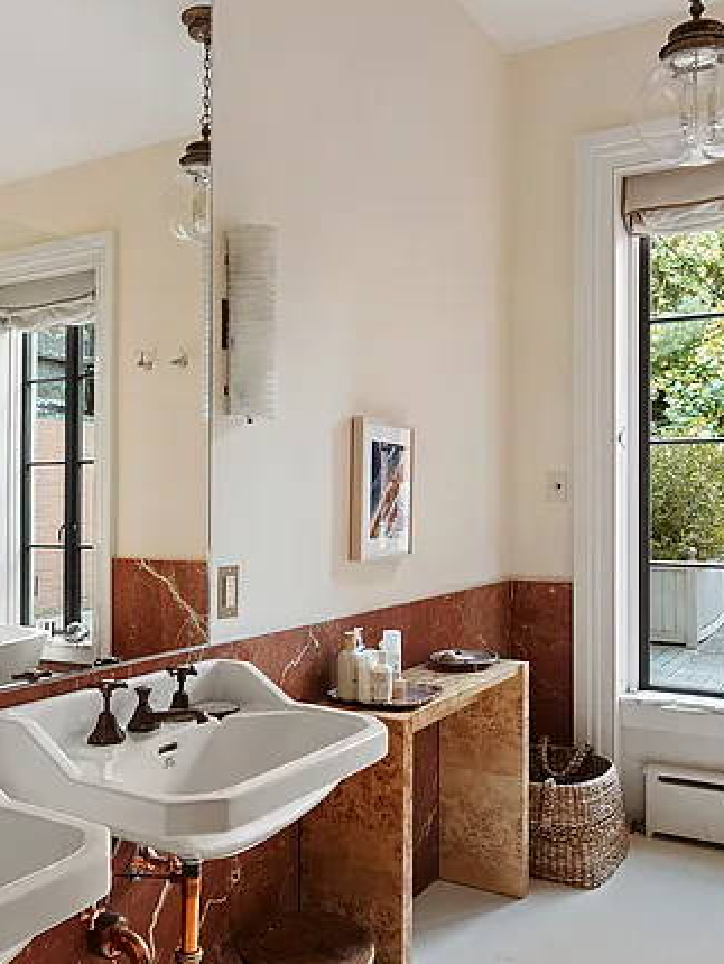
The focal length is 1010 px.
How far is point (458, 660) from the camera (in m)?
2.928
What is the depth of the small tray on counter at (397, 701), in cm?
250.8
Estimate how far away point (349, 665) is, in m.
2.432
